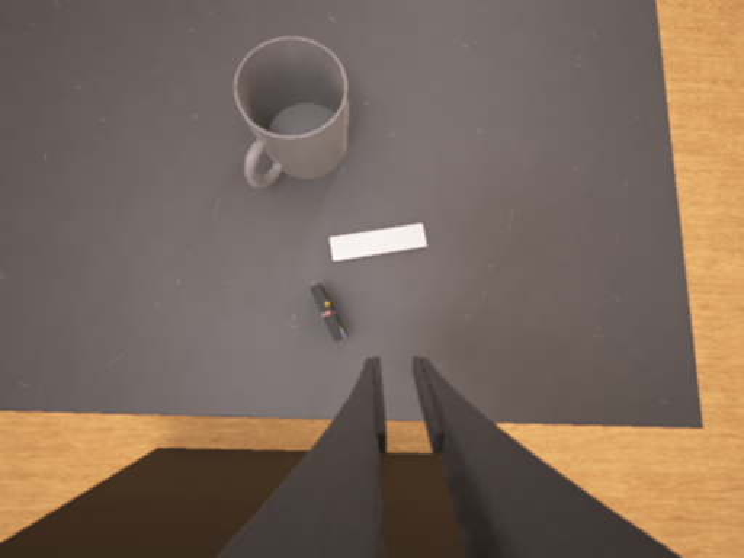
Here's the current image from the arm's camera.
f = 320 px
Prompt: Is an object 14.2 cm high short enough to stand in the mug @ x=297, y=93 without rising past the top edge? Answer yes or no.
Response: No

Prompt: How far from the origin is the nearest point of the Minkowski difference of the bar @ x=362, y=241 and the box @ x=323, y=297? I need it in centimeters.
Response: 3.0 cm

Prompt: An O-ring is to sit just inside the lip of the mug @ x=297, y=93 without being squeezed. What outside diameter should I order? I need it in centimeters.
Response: 9.2 cm

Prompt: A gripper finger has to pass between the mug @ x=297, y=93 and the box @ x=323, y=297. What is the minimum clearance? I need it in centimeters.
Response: 10.9 cm

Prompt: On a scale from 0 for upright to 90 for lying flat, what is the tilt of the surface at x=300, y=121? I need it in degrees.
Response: 90 degrees

